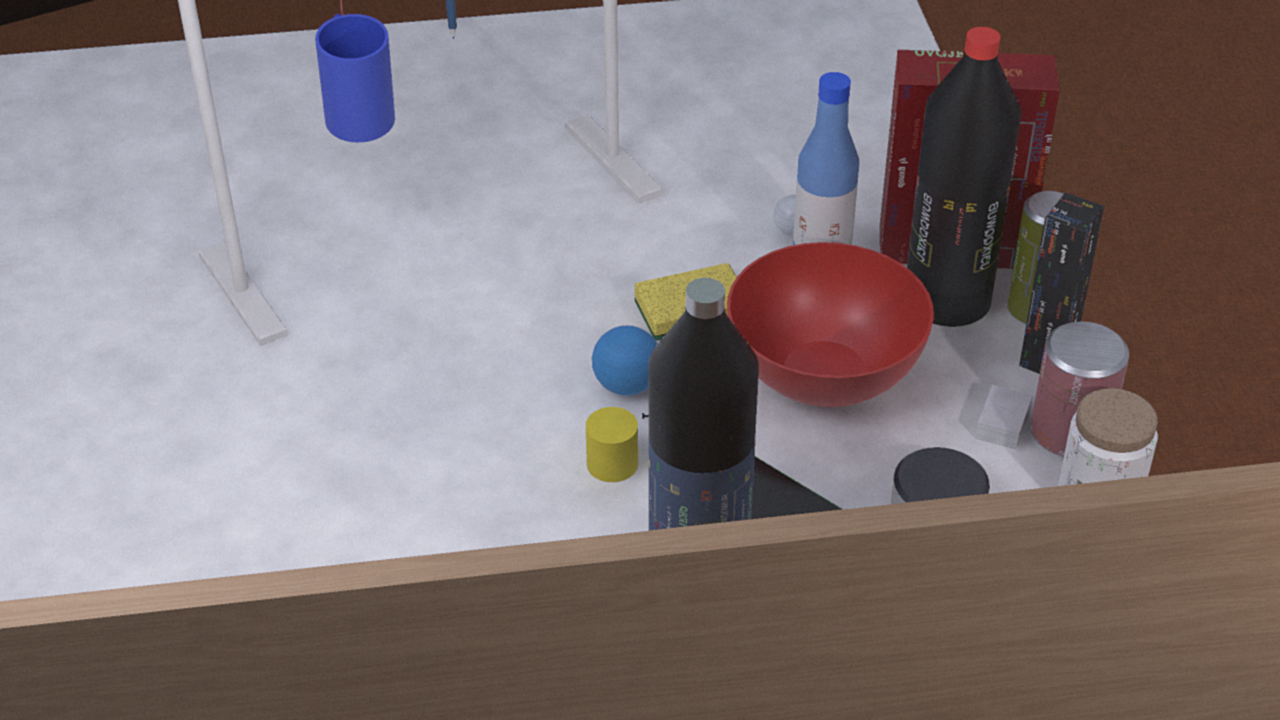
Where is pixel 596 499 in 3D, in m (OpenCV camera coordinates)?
(-0.039, 0.126, 1.736)

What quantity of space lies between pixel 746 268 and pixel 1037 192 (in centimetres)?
30.6

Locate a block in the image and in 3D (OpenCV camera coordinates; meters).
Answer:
[1003, 417], at (0.337, 0.053, 1.781)

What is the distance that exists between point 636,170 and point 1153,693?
98.3cm

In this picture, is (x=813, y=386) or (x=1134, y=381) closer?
(x=813, y=386)

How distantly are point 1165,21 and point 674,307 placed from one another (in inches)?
93.95

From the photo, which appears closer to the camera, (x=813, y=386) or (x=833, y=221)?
(x=813, y=386)

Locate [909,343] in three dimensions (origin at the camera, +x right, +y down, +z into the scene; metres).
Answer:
(0.258, -0.016, 1.836)

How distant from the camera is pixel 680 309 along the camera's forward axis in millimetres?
1890

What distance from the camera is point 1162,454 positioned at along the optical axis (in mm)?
3028

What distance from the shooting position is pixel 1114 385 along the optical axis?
1713 millimetres

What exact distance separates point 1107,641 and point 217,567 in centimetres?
81.2

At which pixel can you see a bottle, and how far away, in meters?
[964, 183], 1.786 meters

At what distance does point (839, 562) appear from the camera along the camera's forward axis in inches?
44.22

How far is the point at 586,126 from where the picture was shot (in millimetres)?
2137

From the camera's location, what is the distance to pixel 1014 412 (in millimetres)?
1786

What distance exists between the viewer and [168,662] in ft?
3.60

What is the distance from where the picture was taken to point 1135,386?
314.3 cm
